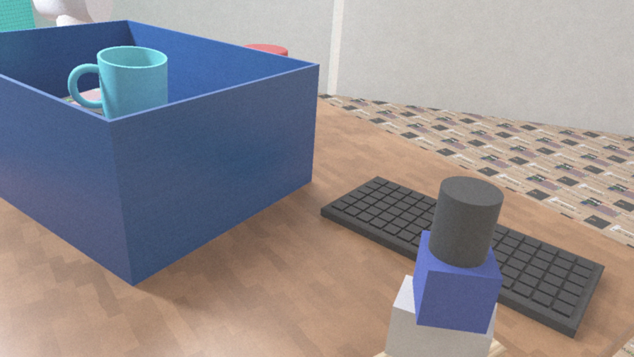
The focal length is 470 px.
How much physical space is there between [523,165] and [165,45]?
8.063 feet

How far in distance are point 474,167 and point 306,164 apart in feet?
7.234

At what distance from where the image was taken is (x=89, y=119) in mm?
394

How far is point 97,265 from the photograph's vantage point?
0.480 m

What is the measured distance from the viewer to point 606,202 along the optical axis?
2.378m

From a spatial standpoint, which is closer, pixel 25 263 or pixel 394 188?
pixel 25 263

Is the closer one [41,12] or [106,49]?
[106,49]

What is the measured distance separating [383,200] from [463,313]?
318mm

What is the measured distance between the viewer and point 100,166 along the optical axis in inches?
16.16

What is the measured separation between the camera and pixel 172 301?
440mm

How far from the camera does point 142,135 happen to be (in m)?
0.408

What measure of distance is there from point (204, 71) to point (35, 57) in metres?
0.245

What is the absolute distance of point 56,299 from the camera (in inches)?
17.04

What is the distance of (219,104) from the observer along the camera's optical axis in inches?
18.69

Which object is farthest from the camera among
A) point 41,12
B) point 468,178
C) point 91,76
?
point 41,12

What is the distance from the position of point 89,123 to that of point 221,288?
0.195 metres

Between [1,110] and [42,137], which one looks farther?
[1,110]

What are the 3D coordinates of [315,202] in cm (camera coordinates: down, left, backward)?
(3.3, 0.2, -62.3)

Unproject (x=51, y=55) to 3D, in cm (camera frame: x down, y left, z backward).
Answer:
(-18.6, 40.3, -70.7)

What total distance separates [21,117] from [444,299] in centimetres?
43.8

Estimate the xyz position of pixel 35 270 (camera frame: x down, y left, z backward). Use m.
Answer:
(0.092, 0.282, -0.467)

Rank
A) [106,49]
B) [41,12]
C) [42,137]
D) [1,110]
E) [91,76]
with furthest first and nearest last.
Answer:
[41,12]
[91,76]
[106,49]
[1,110]
[42,137]

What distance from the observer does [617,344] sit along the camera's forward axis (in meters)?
0.442
